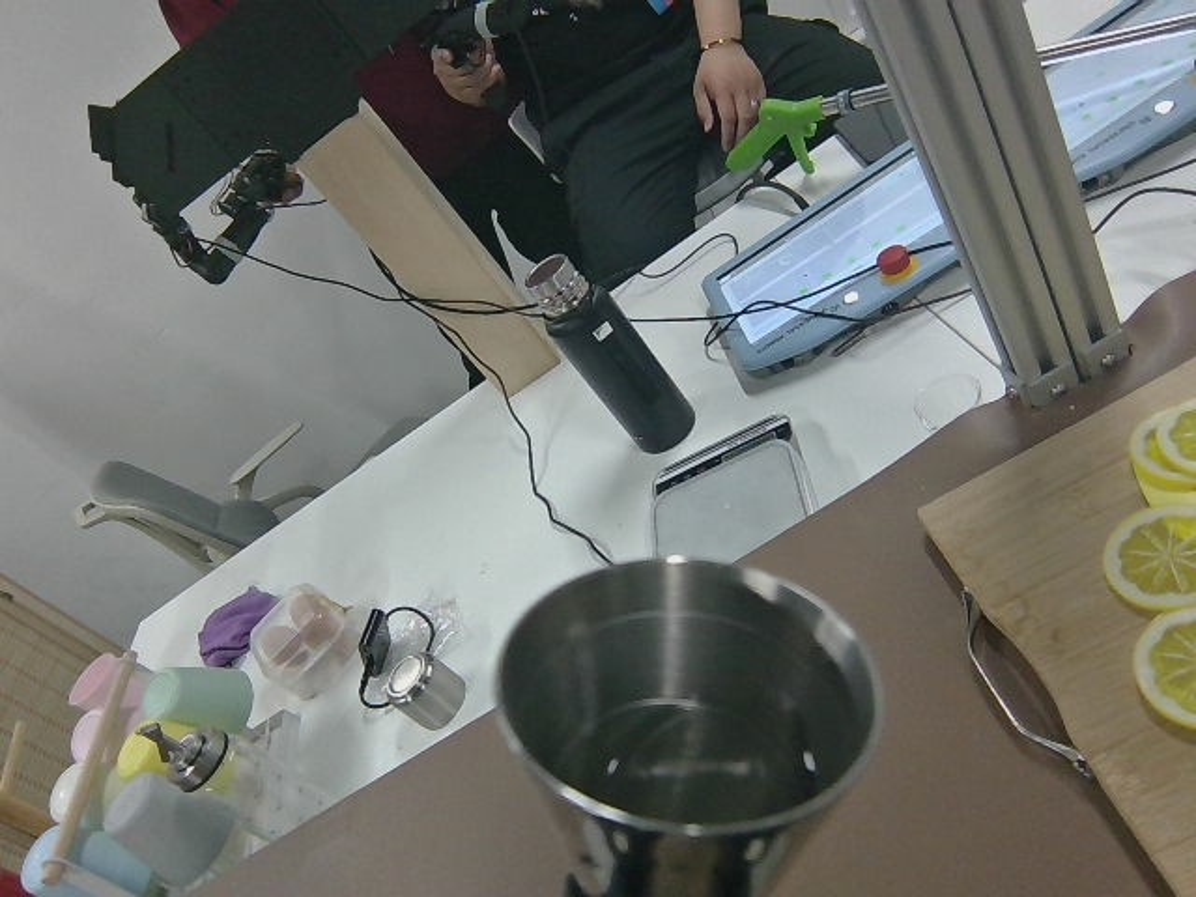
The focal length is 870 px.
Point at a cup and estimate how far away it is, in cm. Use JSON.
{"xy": [692, 705], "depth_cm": 24.0}
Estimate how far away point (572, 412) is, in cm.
106.9
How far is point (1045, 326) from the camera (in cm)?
49.9
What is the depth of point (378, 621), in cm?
89.7
